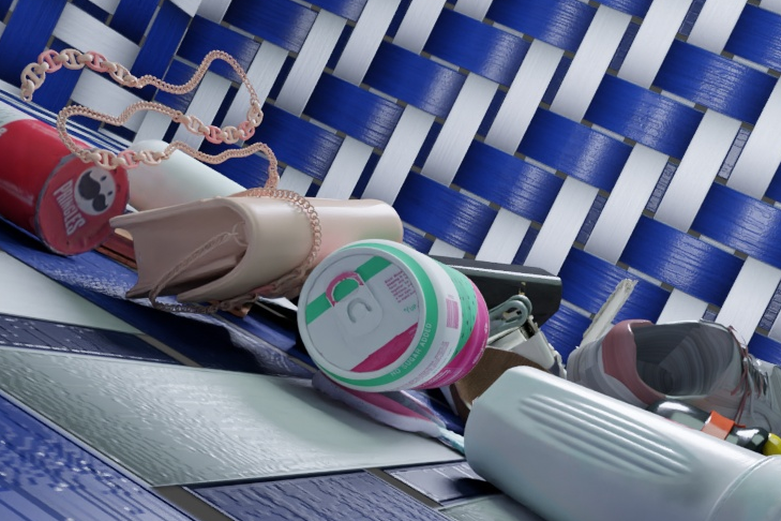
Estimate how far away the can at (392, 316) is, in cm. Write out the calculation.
Edge pixels: (297, 316), (489, 316)
Actual size ≈ 12.1 cm
Size in the image = 489 - 297 = 192 px
Focal length ≈ 980 px
Distance from the camera = focal length * actual size / size in the image = 980 * 12.1 / 192 = 61.8 cm
